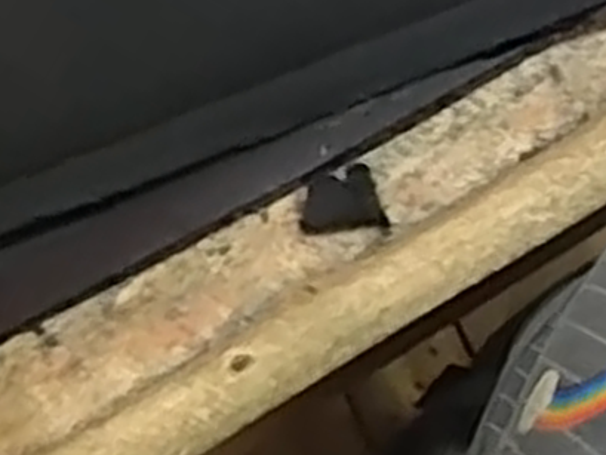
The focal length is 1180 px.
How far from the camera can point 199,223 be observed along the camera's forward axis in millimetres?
526

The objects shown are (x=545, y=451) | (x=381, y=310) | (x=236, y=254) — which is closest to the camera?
(x=545, y=451)

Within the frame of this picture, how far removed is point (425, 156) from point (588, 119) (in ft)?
0.25

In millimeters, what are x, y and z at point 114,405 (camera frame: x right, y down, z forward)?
(-79, 75, 503)

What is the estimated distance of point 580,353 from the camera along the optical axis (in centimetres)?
29.3

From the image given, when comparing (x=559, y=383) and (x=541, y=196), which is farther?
(x=541, y=196)

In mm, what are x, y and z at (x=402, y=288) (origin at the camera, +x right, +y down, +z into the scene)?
(40, 25, 481)

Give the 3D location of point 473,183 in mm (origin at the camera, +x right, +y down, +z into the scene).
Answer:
(77, -20, 531)

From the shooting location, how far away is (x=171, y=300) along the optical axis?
0.52 meters

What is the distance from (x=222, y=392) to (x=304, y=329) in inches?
1.59

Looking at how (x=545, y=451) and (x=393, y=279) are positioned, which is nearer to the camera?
(x=545, y=451)

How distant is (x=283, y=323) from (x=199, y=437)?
56mm

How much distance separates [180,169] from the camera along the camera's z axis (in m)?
0.53

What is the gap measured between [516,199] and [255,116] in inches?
4.92

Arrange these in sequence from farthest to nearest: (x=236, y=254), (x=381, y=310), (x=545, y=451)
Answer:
(x=236, y=254)
(x=381, y=310)
(x=545, y=451)

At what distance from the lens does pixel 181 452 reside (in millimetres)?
462

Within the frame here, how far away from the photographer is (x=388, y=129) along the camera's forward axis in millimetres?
538

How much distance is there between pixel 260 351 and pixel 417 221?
0.10 metres

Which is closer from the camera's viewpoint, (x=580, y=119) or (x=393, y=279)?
(x=393, y=279)

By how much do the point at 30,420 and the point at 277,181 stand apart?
147 millimetres

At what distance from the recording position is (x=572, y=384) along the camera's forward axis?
0.29 meters

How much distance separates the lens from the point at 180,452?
46.2 centimetres

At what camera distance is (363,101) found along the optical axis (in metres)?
0.54
